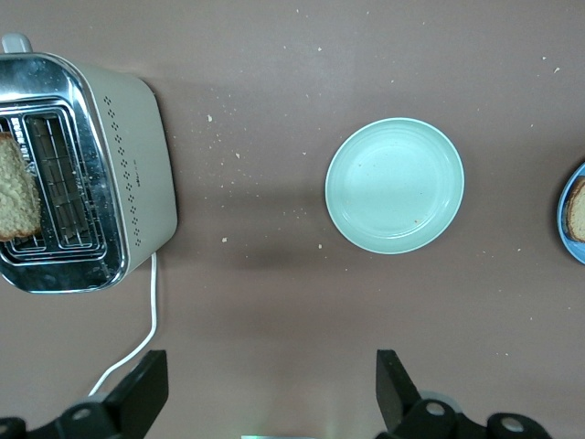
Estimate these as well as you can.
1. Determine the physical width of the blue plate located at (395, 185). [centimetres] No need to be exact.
20
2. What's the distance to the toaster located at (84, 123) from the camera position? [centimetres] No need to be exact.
34
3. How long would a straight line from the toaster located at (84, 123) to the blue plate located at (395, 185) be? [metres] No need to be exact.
0.40
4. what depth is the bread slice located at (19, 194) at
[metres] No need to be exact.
0.37
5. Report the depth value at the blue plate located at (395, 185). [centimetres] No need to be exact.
52
